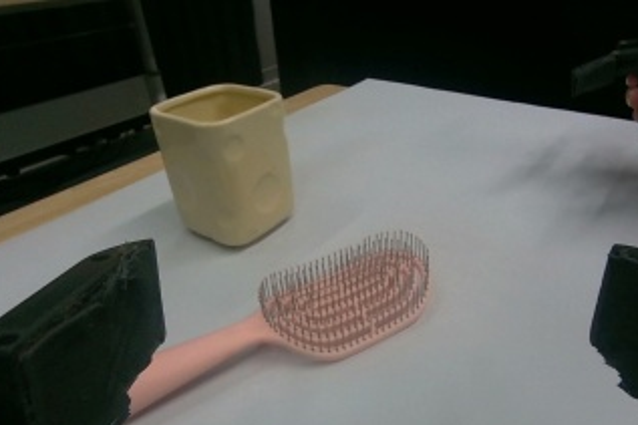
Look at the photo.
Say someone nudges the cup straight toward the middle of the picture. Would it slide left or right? right
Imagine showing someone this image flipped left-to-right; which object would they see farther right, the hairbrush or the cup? the cup
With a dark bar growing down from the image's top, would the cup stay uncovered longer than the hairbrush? no
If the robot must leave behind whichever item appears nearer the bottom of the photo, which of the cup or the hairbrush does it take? the cup
